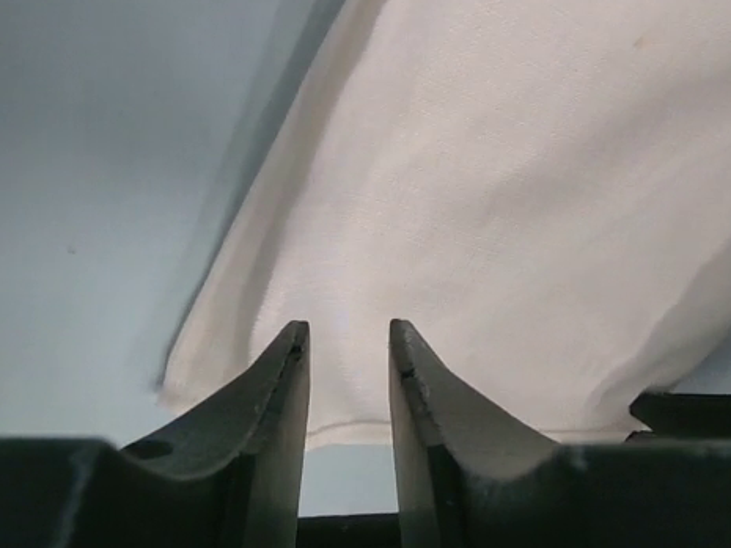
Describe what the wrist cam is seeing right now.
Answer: A pale pinkish-white fabric is spread over a light grey-blue surface, covering most of the middle and right of the view. Two dark gripper fingers reach in from the bottom with a gap between them. There are soft folds and shadows along the fabric.
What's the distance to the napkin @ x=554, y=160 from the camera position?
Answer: ~8.0 inches
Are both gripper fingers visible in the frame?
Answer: Yes, both dark fingers show at the bottom of the image.
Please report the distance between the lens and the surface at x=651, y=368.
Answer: ~11.9 inches
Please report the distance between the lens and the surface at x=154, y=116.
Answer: ~5.9 inches
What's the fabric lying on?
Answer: A light grey-blue surface.
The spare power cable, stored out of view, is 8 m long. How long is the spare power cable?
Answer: 8 m
